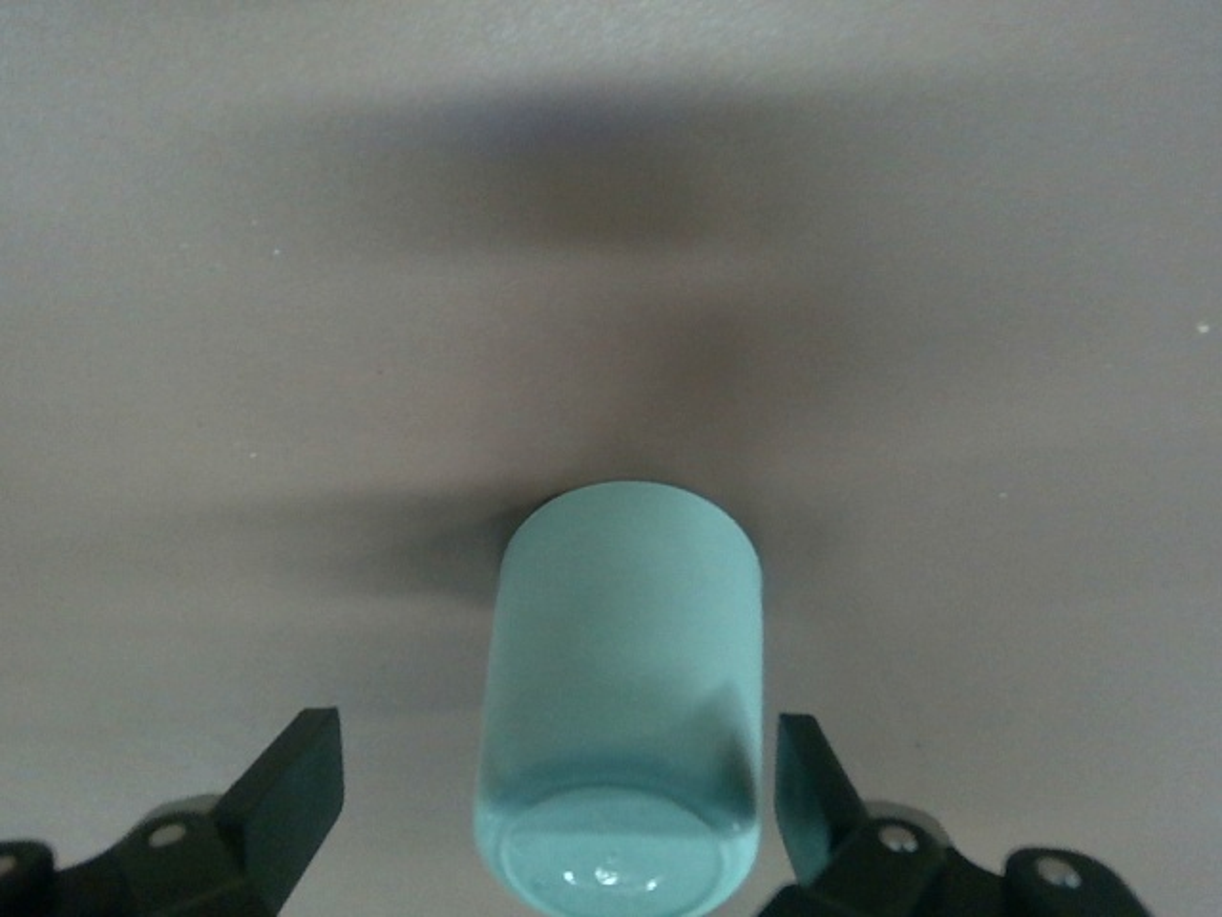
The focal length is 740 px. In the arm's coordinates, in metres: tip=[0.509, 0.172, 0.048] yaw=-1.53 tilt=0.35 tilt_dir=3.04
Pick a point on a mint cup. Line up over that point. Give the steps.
Mint cup: at (619, 698)
Where the gripper would land: (567, 730)
Offset right in the picture ≈ 0.013 m
Offset up in the picture ≈ 0.022 m
Picture right, in the arm's axes = (cos(yaw), sin(yaw)) = (cos(-1.53), sin(-1.53)) = (0.041, -0.999)
Picture up, in the arm's axes = (-sin(yaw), cos(yaw)) = (0.999, 0.041)
Move = offset right · picture right + offset up · picture up = 0.013 · (0.041, -0.999) + 0.022 · (0.999, 0.041) = (0.023, -0.012) m
Goal = tip + move = (0.509, 0.172) + (0.023, -0.012) = (0.532, 0.160) m
Length of the move = √(0.023² + (-0.012)²) = 0.026 m
Already lined up (within 0.02 m)? 0.026 ≥ 0.02, so no
